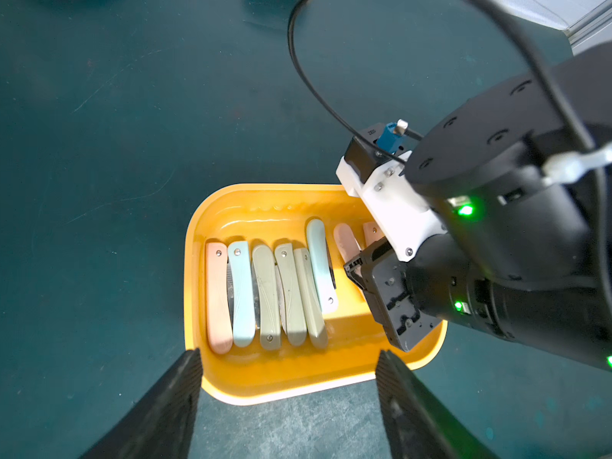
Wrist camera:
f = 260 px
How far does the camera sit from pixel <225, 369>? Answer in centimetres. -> about 22.2 cm
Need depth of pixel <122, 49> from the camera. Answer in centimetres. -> about 27.3 cm
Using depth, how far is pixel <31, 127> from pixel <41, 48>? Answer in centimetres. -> about 8.7 cm
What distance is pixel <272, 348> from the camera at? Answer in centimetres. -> about 25.3 cm
